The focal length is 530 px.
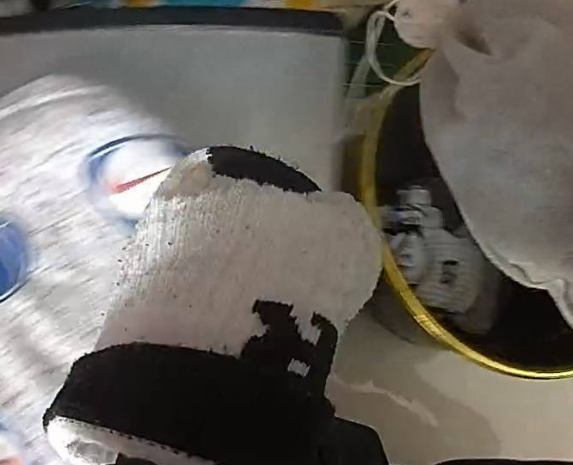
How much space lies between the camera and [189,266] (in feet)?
0.329

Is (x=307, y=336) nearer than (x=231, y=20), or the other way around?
(x=307, y=336)

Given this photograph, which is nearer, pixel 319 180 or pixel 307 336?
pixel 307 336

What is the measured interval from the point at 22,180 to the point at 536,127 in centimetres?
18.3

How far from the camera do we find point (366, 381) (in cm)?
54.3

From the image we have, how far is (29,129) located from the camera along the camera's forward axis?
194 millimetres

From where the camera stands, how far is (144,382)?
3.28 inches

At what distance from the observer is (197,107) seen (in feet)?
0.692

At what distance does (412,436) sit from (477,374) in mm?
99

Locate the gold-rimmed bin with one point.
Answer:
(485, 340)

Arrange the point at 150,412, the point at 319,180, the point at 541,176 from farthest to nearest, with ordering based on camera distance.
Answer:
the point at 319,180
the point at 541,176
the point at 150,412

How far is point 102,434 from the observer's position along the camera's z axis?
0.265 feet

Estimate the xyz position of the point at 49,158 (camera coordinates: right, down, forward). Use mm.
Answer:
(-93, -30, 192)

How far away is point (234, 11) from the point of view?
0.223 m

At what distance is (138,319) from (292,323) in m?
0.029

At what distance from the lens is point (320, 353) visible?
91 millimetres

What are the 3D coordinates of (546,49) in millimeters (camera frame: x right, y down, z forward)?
(60, -42, 106)

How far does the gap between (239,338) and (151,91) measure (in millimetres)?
154

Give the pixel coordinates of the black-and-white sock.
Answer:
(236, 323)
